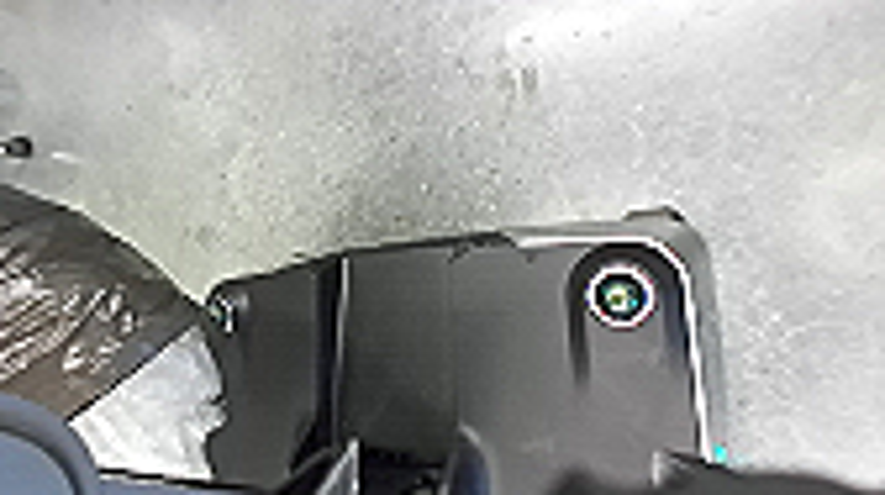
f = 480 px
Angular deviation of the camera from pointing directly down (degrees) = 27
